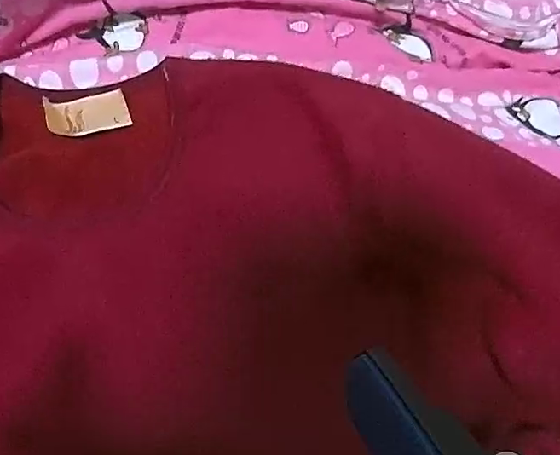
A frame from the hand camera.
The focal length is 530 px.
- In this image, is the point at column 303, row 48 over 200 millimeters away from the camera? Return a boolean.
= True
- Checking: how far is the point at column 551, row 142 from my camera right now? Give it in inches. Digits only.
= 11
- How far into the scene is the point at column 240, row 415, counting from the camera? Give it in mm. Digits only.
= 161
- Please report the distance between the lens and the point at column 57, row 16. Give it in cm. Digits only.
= 30
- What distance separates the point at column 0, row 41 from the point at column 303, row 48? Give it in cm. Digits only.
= 20
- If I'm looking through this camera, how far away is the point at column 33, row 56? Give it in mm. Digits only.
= 304
